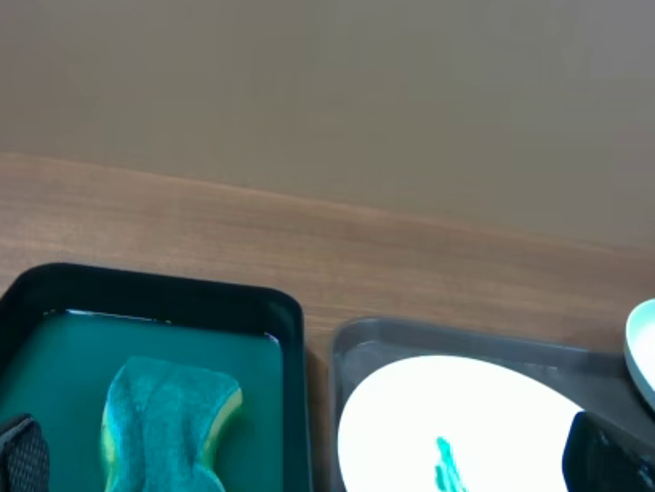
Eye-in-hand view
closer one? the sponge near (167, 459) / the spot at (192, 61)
The sponge near (167, 459)
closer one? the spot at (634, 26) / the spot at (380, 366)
The spot at (380, 366)
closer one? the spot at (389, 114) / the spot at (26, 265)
The spot at (26, 265)
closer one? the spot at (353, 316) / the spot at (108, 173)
The spot at (353, 316)
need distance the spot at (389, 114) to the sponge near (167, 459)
0.442 m
